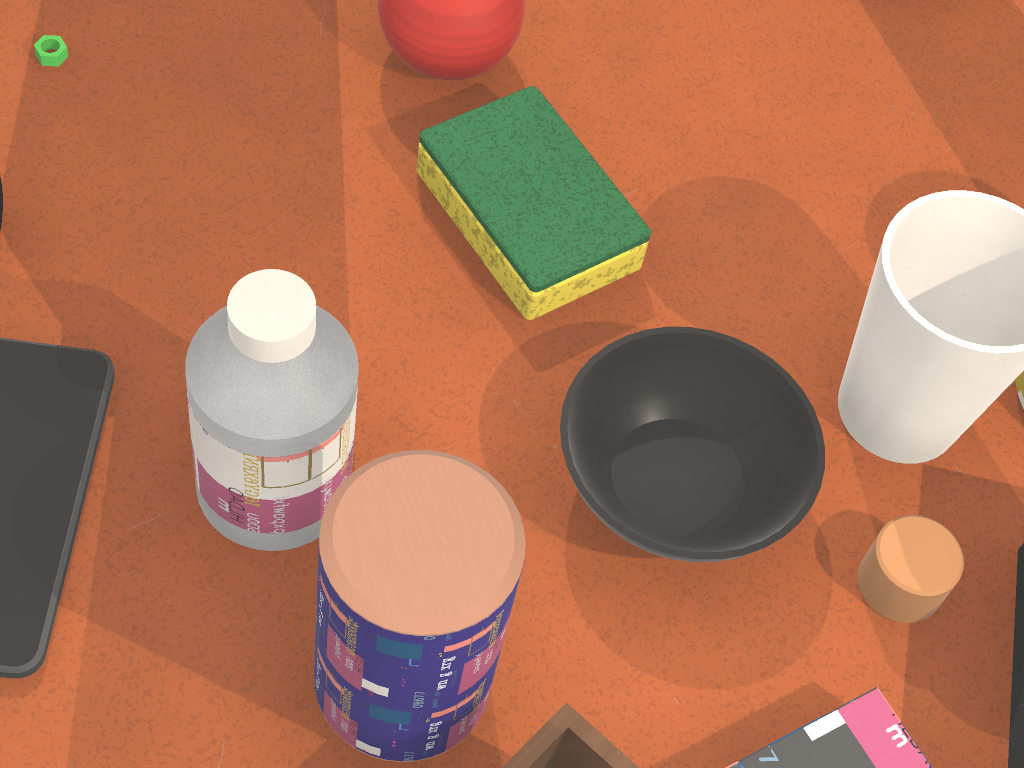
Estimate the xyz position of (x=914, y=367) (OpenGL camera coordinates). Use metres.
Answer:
(0.154, 0.006, -0.658)

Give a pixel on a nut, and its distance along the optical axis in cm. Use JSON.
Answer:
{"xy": [48, 45], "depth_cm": 79.1}

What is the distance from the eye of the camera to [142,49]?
0.799 metres

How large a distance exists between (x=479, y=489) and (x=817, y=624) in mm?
191

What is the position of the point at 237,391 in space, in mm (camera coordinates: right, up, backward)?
(-95, -3, -593)

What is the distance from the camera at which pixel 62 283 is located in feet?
2.381

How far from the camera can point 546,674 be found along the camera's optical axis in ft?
2.152

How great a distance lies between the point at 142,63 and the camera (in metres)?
0.795

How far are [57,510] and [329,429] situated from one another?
12.5 centimetres

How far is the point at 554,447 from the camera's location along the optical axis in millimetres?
710

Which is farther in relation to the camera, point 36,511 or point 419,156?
point 419,156

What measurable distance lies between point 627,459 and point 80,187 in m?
0.268

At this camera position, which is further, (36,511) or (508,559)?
(36,511)

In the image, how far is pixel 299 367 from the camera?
1.941 ft

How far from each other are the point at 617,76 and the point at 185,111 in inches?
8.06

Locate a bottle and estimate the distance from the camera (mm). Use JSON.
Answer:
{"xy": [271, 411], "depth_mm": 594}

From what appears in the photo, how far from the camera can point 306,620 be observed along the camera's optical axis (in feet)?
2.155

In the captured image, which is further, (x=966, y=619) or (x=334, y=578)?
(x=966, y=619)

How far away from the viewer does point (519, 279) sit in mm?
729
